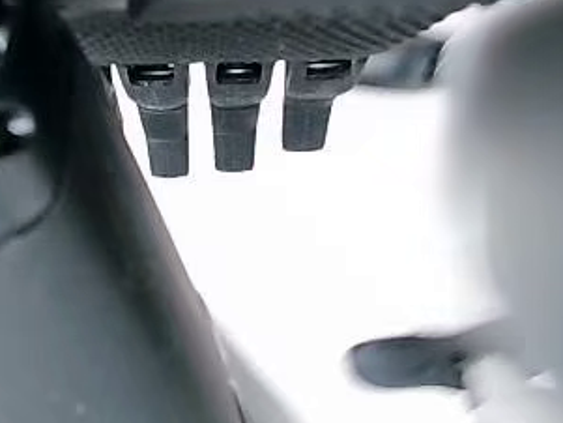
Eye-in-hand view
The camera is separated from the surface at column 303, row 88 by 5.2 in.
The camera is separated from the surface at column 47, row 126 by 2.2 in.
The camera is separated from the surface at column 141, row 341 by 2.8 in.
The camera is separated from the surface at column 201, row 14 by 2.7 in.
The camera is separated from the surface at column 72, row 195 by 2.4 in.
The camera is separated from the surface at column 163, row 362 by 3.0 in.
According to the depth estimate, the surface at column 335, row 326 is 27.3 in from the camera.
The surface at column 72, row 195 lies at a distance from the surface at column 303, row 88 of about 3.2 in.
